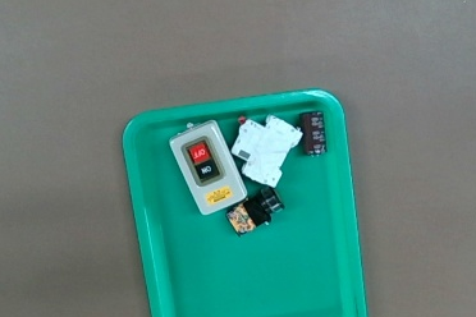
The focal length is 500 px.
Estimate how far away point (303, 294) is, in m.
0.64
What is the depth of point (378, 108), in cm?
61.4
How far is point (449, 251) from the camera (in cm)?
64.1
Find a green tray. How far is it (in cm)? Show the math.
Location: (275, 293)
Opposite edges: (140, 246), (354, 216)
Span in pixels = √((354 - 140)² + (246 - 216)²) = 216 px
Physical span ≈ 26.2 cm
Depth = focal length · physical span / span in pixels = 500 · 26.2 / 216 = 60.6 cm
